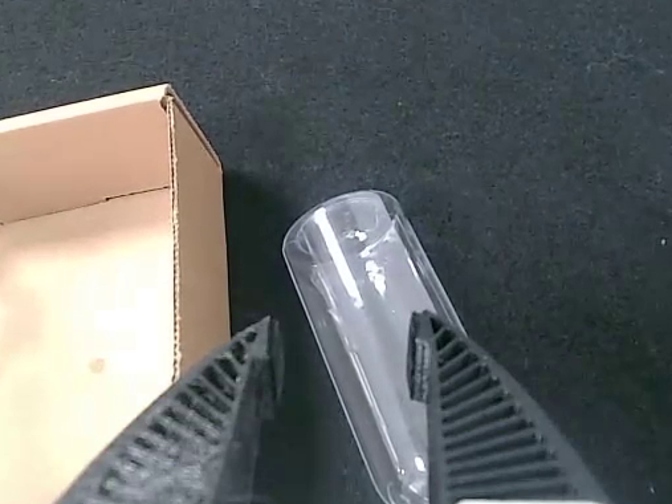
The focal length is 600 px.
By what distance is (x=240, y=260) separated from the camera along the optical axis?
0.23m

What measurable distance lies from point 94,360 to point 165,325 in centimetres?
2.9

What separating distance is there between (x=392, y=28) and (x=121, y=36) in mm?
136

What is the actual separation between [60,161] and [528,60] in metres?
0.18

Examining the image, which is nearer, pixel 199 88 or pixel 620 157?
pixel 620 157

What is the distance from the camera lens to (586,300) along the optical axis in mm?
193

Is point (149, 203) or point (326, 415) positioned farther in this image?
point (149, 203)

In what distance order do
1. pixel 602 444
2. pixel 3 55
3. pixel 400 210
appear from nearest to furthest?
pixel 602 444 < pixel 400 210 < pixel 3 55

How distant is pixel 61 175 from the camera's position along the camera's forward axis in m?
0.23

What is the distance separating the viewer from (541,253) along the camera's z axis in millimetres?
203

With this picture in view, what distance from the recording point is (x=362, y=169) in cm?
23.3

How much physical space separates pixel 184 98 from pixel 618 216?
0.19 m

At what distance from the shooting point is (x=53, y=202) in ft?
0.82

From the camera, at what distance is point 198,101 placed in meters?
0.27

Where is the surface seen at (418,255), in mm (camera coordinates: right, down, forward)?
(29, 1, 209)

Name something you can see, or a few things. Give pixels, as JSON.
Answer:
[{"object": "bare bottle", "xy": [375, 349]}]

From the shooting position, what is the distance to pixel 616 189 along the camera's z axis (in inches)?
8.14

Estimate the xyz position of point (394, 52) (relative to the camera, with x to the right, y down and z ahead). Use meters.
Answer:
(0.024, -0.084, 0.253)
